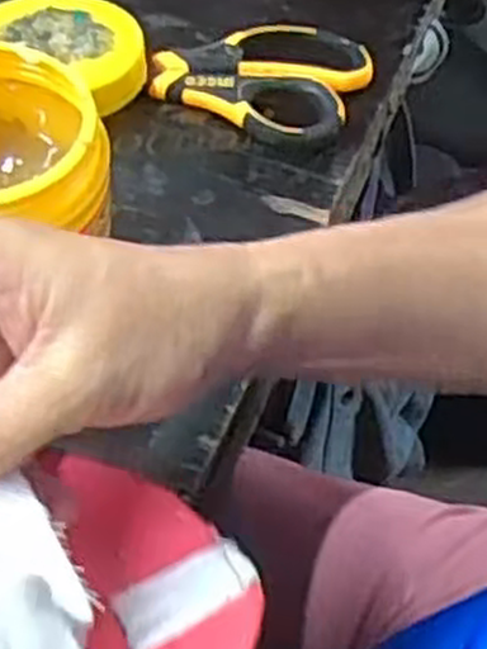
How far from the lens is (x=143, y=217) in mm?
447

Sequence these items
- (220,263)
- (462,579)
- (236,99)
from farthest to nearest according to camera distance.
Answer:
(236,99) → (462,579) → (220,263)

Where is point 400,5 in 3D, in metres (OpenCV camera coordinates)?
(0.085, -0.176, 0.560)

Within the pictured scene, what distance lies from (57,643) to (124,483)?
102 mm

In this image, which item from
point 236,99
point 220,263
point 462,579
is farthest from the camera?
point 236,99

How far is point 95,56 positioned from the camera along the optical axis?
1.548 feet

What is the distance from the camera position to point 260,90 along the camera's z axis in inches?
19.31

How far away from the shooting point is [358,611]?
0.42 m

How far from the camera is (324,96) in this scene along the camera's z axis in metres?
0.49

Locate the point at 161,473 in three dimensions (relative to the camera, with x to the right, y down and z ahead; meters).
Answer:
(-0.030, 0.055, 0.371)

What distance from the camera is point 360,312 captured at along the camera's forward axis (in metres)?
0.32

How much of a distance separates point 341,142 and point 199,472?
0.615ft

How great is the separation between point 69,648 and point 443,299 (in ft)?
0.54

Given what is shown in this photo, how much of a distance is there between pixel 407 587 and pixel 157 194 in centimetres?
20.2

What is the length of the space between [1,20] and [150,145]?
102 mm

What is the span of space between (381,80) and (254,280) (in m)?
0.25

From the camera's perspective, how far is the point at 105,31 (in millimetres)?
486

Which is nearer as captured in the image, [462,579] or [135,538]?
[135,538]

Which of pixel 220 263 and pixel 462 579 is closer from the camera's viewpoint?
pixel 220 263

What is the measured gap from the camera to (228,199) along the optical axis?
0.46 m

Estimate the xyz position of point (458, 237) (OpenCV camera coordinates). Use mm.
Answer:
(70, -29, 337)

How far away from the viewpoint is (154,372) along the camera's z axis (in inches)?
11.11
